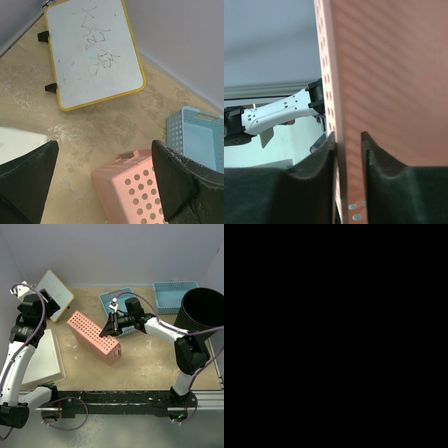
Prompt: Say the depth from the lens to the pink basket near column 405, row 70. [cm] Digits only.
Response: 19.0

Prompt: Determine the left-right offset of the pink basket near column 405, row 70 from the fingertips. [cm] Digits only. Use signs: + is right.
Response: 5.7

